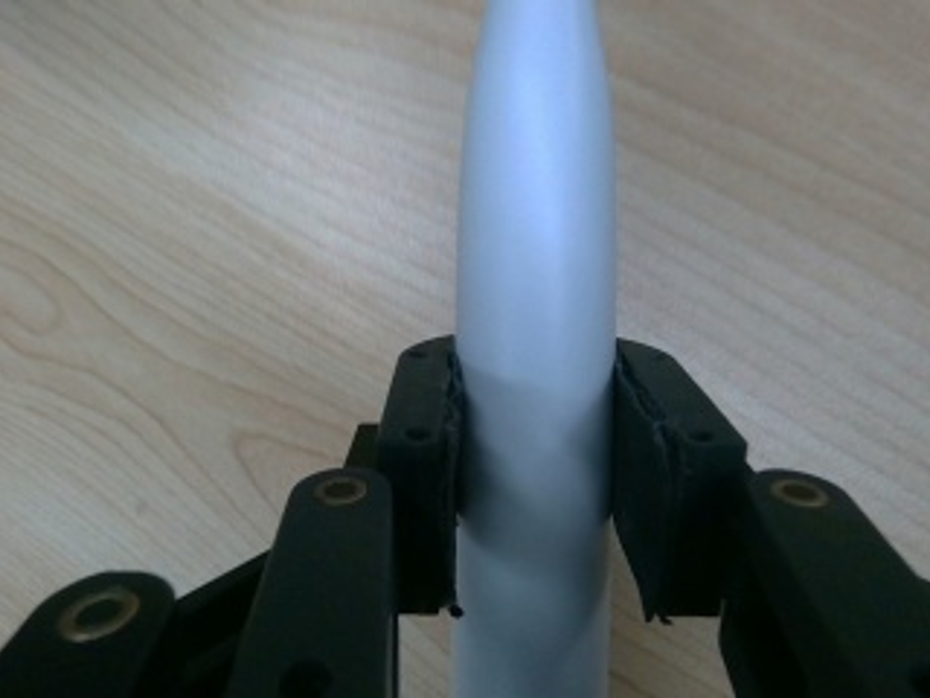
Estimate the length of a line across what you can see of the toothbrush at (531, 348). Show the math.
Actual size ≈ 2.2 cm
Edges: (457, 348), (611, 349)
Size in the image = √((611 - 457)² + (349 - 348)²) = 154 px
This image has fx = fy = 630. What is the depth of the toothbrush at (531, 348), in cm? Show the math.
Distance from the camera = focal length × actual size / size in the image = 630 × 2.2 / 154 = 9.0 cm
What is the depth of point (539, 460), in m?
0.088
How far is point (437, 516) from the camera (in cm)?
7.5
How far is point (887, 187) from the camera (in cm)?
14.0
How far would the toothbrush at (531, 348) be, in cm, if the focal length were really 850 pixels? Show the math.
Distance from the camera = focal length × actual size / size in the image = 850 × 2.2 / 154 = 12.1 cm
